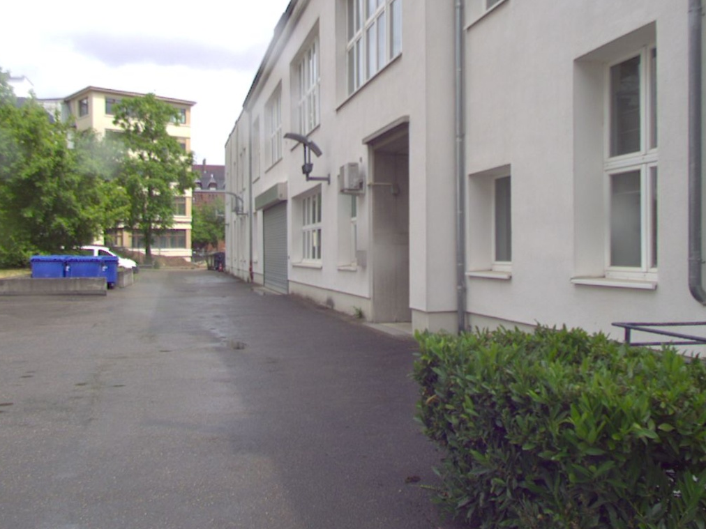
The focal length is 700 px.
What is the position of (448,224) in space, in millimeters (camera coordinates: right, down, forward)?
(1459, -596, 10665)

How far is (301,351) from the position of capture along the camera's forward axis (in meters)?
10.4

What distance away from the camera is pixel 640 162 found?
7.30 metres

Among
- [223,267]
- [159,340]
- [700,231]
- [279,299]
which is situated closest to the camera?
[700,231]

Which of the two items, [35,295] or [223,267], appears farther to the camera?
[223,267]

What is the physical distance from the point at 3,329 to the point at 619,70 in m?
12.8

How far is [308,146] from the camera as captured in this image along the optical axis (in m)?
17.1

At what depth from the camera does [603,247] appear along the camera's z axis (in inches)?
307

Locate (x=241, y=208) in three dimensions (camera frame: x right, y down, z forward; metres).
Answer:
(-6.06, -2.94, 37.27)

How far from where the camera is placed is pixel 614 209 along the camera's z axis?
7.81m

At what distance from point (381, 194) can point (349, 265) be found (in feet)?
10.3

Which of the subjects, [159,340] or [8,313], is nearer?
[159,340]

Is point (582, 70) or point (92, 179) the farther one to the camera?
point (92, 179)

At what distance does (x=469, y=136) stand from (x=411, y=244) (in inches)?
76.9

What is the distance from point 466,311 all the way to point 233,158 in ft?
109

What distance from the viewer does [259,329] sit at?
13.3 meters

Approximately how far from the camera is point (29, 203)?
95.4 ft

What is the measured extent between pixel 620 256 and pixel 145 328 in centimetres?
935

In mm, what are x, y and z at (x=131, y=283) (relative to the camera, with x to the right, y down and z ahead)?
(-10866, 908, 33744)

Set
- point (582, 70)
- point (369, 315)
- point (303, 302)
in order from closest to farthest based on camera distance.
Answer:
point (582, 70), point (369, 315), point (303, 302)

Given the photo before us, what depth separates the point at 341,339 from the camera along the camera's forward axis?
11539mm

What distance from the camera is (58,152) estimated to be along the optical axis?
28920 millimetres

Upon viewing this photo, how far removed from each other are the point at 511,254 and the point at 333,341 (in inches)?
123
